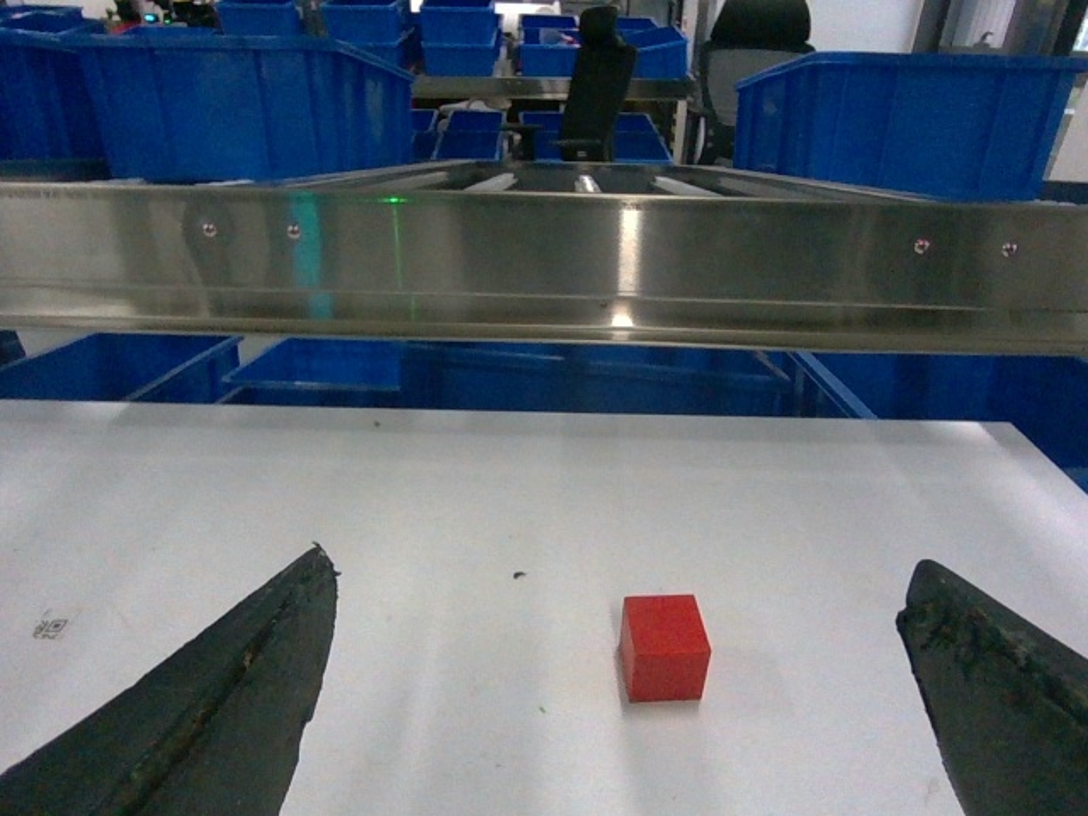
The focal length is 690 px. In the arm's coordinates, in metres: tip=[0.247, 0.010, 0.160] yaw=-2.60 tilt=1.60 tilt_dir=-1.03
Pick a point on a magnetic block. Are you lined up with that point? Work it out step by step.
Magnetic block: at (663, 646)
Going straight down, the gripper lands: below the picture
Offset right in the picture ≈ 0.038 m
Offset up in the picture ≈ 0.144 m
Picture right, in the arm's axes = (cos(yaw), sin(yaw)) = (cos(-2.60), sin(-2.60)) = (-0.857, -0.516)
Picture up, in the arm's axes = (-sin(yaw), cos(yaw)) = (0.516, -0.857)
Move = offset right × picture right + offset up × picture up = 0.038 × (-0.857, -0.516) + 0.144 × (0.516, -0.857) = (0.042, -0.143) m
Goal = tip + move = (0.247, 0.010) + (0.042, -0.143) = (0.289, -0.133) m
Distance to move = √(0.042² + (-0.143)²) = 0.149 m
Lined up (within 0.02 m)? 0.149 ≥ 0.02, so no
